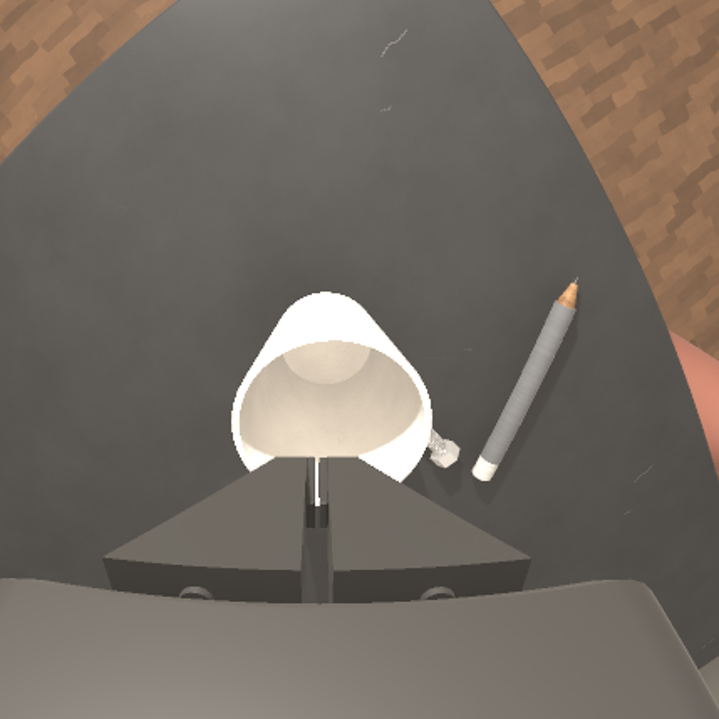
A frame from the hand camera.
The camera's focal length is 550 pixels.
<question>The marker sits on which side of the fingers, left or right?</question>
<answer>Right</answer>
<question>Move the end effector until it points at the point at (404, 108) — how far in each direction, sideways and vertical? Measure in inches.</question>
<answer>1.8 inches right and 3.5 inches up</answer>
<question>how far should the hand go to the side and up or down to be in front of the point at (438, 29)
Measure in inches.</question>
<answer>2.5 inches right and 5.2 inches up</answer>
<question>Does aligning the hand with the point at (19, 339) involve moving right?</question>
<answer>No</answer>
